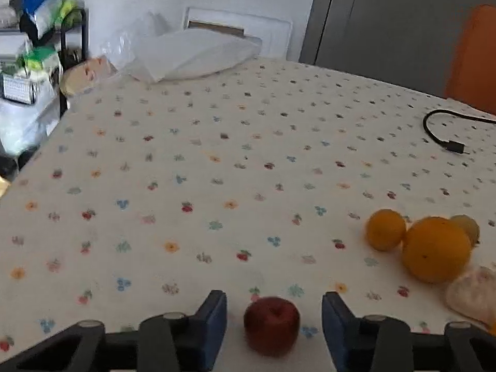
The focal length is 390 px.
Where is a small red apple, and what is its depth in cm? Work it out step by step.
Pixel: (270, 320)
Edges: (244, 327), (299, 327)
Size in the image = 299 - 244 = 55 px
Physical size ≈ 2.3 cm
Depth = focal length * physical size / size in the image = 390 * 2.3 / 55 = 16.3 cm
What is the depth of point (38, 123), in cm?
131.0
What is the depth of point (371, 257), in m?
0.219
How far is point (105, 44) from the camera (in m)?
1.367
